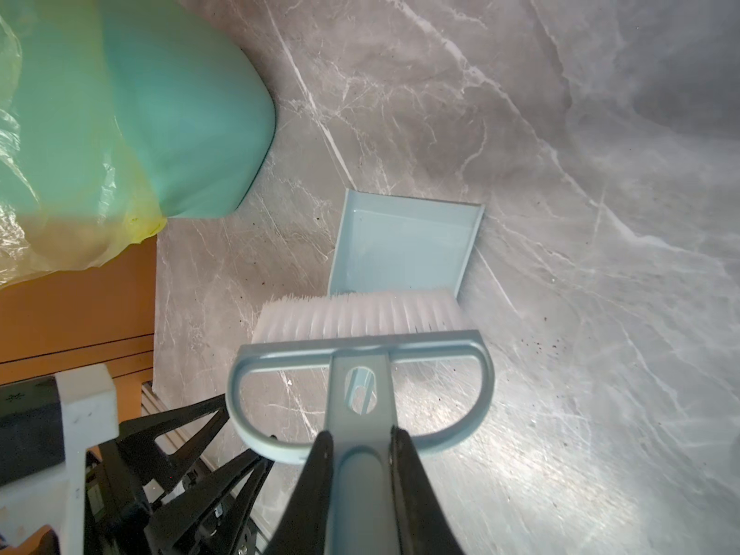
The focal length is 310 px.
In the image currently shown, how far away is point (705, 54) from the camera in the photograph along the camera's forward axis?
6.39 inches

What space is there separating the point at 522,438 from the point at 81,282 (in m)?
0.688

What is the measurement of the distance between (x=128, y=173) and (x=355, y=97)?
208mm

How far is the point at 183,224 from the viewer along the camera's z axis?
0.509m

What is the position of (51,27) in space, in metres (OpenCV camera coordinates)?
(-0.193, -0.142, 0.179)

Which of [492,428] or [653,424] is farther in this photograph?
[492,428]

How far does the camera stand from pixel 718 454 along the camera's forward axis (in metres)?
0.171

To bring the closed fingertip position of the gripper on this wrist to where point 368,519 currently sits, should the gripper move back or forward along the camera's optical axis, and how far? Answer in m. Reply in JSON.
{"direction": "back", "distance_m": 0.032}

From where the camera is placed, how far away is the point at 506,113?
0.715 feet

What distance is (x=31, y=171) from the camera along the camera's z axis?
19.6 cm

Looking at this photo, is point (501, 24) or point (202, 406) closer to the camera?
point (501, 24)

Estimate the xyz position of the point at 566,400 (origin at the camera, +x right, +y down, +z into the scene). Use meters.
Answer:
(0.128, 0.075, 0.209)

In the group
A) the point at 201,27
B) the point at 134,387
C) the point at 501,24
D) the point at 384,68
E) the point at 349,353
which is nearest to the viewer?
the point at 349,353

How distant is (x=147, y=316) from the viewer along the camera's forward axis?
0.629 meters

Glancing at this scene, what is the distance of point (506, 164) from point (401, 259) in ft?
0.344

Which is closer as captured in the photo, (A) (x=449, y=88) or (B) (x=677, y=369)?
(B) (x=677, y=369)

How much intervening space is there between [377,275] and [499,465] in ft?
0.549

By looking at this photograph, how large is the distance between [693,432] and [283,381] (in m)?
0.349

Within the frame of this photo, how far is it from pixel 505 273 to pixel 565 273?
0.119ft

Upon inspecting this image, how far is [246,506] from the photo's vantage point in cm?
19.9

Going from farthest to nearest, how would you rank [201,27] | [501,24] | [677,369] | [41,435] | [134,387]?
[134,387] > [201,27] > [501,24] > [677,369] > [41,435]

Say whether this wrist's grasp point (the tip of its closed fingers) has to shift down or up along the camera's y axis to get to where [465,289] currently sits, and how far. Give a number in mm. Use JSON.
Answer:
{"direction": "up", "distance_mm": 40}

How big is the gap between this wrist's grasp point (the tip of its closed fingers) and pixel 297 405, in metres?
0.299

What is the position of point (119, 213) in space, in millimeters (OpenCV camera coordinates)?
(-215, -52, 261)

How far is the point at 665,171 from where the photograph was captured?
0.571ft

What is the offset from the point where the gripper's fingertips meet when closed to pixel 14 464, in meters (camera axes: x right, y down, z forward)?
(-0.149, 0.027, 0.036)

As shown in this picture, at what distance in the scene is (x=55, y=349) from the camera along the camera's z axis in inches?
20.88
